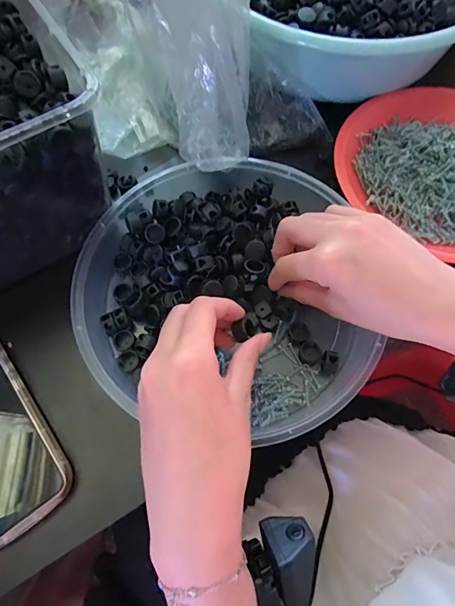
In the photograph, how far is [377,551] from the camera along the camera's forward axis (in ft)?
1.016

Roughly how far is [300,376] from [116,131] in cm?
28.7

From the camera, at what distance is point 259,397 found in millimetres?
285

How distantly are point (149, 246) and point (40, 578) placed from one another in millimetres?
612

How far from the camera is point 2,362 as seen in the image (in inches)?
11.56

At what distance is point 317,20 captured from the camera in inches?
13.03

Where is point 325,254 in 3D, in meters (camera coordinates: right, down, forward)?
(0.060, -0.030, 0.235)

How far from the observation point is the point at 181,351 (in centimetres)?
20.6

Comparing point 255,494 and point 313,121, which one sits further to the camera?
point 255,494

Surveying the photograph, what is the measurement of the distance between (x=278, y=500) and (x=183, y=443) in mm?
288

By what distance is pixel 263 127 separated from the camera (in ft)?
1.259

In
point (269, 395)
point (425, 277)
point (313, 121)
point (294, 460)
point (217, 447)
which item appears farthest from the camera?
point (294, 460)

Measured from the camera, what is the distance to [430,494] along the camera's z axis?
342 mm

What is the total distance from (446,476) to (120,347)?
1.038 ft

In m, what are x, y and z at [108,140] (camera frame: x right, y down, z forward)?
(-0.113, -0.154, 0.368)

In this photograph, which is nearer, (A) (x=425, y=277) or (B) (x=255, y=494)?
(A) (x=425, y=277)

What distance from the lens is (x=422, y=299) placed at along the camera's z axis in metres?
0.232

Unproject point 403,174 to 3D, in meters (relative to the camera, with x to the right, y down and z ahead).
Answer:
(0.161, -0.118, 0.355)

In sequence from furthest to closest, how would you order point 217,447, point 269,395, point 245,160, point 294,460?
point 294,460 > point 245,160 > point 269,395 > point 217,447

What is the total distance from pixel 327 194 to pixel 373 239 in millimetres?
100

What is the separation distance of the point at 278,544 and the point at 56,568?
0.597m

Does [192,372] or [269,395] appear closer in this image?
[192,372]

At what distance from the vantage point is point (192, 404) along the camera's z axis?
20.0 cm
